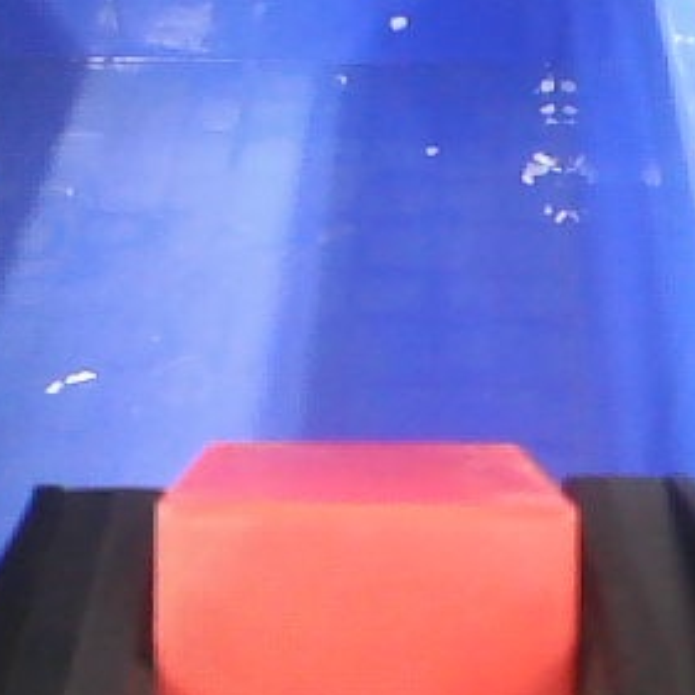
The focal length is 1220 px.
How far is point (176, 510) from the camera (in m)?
0.09
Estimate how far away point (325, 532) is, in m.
0.09
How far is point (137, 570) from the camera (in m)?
0.10
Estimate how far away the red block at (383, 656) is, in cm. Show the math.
Real span ≈ 3.2 cm
Endpoints: (157, 656), (575, 656)
Span in pixels = 575 - 157 = 418 px
Distance = focal length * real span / span in pixels = 1220 * 3.2 / 418 = 9.3 cm
